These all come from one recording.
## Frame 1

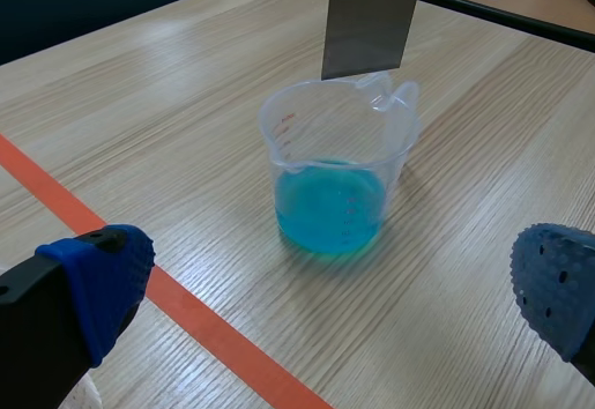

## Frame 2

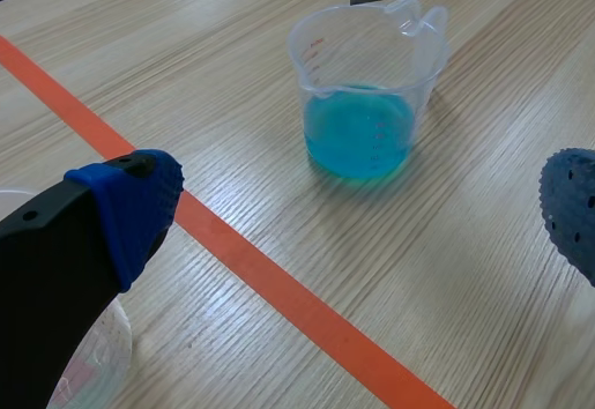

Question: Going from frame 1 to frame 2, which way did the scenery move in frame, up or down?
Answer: up

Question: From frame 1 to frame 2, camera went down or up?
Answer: down

